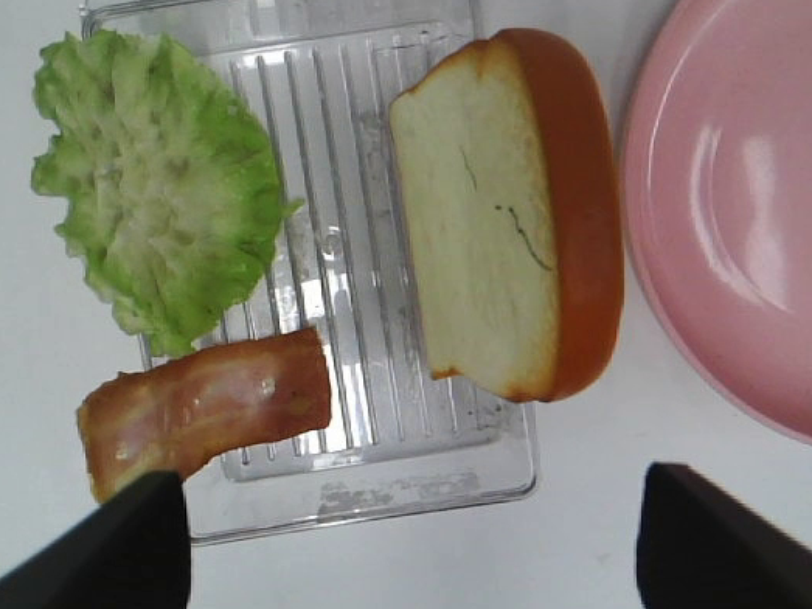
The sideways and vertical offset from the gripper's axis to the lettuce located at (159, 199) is 8.9 centimetres to the left and 1.4 centimetres up.
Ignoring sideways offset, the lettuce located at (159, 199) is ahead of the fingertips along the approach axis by 17.7 centimetres.
